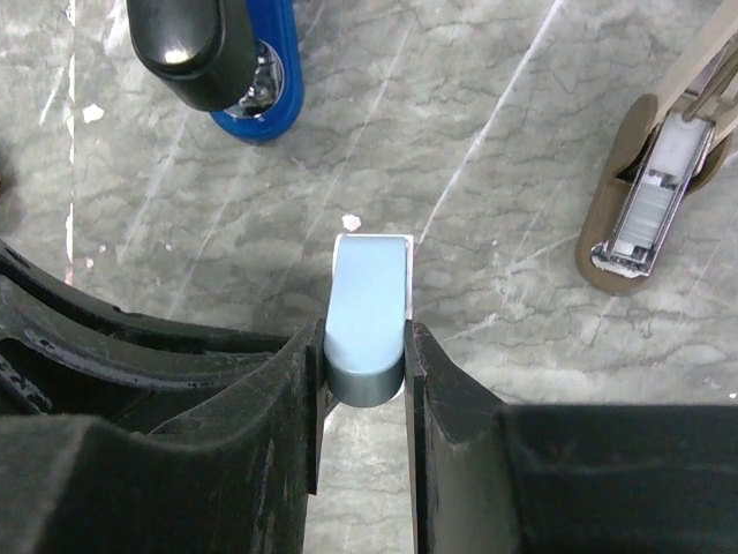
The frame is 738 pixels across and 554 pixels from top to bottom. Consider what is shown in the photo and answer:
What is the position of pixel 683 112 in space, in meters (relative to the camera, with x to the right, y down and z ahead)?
(0.098, -0.051, 0.151)

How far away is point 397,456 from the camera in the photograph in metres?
0.207

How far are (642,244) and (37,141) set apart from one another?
236 millimetres

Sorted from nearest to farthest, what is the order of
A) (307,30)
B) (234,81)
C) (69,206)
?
(234,81), (307,30), (69,206)

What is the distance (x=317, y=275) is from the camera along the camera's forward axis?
0.200m

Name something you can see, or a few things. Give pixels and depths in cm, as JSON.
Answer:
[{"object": "beige stapler", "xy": [610, 221], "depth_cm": 17.2}]

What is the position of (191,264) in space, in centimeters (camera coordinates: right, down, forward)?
(-7.2, -0.5, 20.6)

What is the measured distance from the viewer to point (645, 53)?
0.562ft

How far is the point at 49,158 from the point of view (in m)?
0.208

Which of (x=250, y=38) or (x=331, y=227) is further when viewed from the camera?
(x=331, y=227)

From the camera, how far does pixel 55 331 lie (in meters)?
0.102

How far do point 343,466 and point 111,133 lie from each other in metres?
0.165

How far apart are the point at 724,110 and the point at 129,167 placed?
0.212m

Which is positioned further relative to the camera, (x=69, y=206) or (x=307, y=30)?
(x=69, y=206)

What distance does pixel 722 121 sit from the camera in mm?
148

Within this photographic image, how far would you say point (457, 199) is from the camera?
18.8 cm

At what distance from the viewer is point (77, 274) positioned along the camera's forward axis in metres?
0.214

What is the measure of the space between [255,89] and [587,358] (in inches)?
6.26
